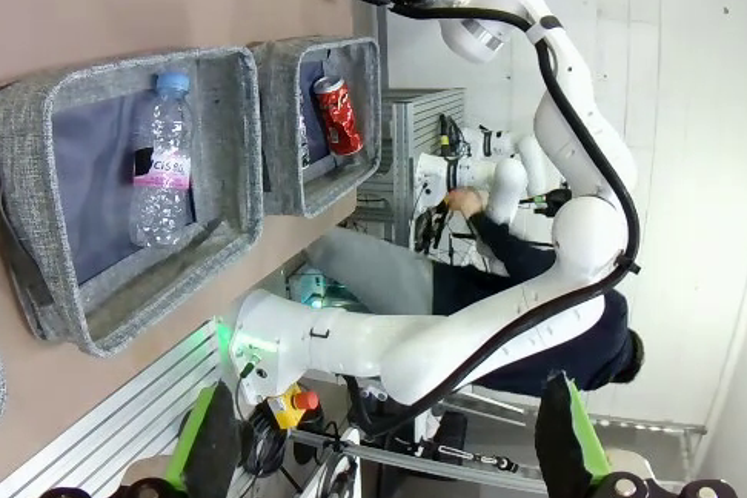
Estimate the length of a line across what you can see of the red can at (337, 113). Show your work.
Physical size ~ 13.2 cm
Edge pixels: (328, 77), (349, 155)
Size in pixels = sqrt((349 - 328)**2 + (155 - 77)**2) = 81 px
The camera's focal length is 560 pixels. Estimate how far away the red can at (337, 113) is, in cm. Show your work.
Depth = focal length * physical size / size in pixels = 560 * 13.2 / 81 = 91.3 cm
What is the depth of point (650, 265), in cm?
331.8
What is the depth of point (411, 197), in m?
1.963
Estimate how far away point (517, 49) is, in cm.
326.1
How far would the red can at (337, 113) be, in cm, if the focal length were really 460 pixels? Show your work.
Depth = focal length * physical size / size in pixels = 460 * 13.2 / 81 = 75.0 cm
